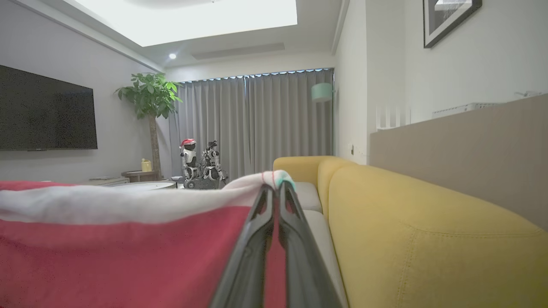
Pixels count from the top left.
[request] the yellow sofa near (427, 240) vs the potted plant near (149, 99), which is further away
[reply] The potted plant.
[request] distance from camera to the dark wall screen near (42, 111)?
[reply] 190.8 cm.
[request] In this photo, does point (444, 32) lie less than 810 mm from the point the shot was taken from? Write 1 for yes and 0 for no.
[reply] 0
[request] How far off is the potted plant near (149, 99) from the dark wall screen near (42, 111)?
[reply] 128.0 cm.
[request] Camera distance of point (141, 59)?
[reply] 327.8 cm.
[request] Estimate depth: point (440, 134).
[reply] 71.1 cm.
